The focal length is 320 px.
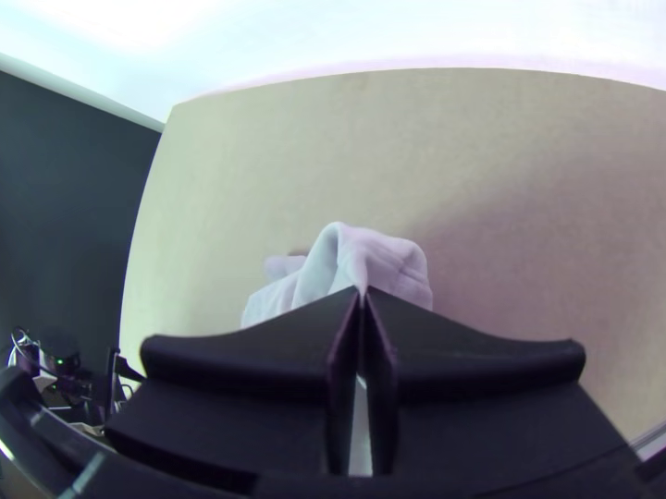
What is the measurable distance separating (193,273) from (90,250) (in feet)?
4.527

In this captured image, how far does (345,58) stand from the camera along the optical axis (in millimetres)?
265

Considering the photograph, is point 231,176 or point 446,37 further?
point 231,176

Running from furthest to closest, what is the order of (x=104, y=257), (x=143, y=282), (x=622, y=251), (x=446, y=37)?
(x=104, y=257), (x=143, y=282), (x=446, y=37), (x=622, y=251)

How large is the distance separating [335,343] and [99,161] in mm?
1729

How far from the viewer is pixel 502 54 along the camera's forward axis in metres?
0.168

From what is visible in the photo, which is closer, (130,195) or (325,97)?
(325,97)

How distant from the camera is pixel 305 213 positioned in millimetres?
270

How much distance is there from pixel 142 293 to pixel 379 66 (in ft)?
1.941

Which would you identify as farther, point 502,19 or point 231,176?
point 231,176

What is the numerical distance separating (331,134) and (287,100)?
97mm

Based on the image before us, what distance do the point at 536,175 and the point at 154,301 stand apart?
1.918 feet

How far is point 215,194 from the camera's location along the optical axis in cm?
39.1

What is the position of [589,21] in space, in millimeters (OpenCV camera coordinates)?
(154, -134, 105)

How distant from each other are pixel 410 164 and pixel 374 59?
119 mm

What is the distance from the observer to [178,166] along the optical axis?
1.688ft

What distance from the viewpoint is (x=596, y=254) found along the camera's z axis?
0.412 ft

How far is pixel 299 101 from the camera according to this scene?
0.303 m

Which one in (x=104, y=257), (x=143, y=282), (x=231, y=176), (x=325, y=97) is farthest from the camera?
(x=104, y=257)

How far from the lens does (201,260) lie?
0.390 meters

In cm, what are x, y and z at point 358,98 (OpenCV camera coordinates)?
(2.0, -12.9, 24.9)

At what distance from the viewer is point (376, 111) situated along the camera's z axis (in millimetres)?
235

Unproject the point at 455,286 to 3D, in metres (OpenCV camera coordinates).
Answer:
(0.072, 0.023, 0.179)
